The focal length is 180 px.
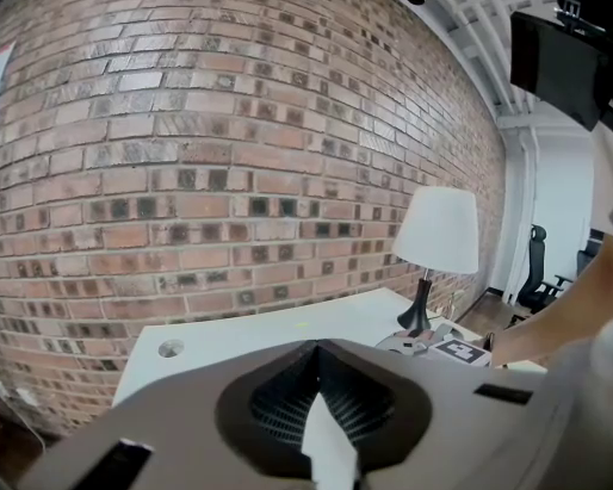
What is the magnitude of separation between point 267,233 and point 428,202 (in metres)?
0.381

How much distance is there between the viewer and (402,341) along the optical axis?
230 millimetres

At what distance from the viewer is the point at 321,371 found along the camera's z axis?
0.093 metres

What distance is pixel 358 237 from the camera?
582 mm

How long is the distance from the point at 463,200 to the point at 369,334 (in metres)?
0.375

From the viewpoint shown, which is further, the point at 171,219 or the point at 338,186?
the point at 338,186

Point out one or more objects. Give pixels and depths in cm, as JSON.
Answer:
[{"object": "lamp", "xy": [437, 230], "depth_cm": 32.2}]

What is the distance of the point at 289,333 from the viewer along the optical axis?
1.298 ft

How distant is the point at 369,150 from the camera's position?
53.1cm

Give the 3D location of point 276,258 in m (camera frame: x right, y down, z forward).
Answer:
(-0.080, 0.035, 0.471)

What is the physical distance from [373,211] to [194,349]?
0.637 meters

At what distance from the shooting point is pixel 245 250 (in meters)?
0.431

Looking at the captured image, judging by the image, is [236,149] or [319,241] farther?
[319,241]

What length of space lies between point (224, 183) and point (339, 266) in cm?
40.7

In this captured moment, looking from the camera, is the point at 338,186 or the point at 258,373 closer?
the point at 258,373

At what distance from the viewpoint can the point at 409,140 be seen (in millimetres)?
606

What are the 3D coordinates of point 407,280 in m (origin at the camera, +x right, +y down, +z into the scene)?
(0.474, 0.167, 0.774)

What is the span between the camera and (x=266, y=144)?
398 mm
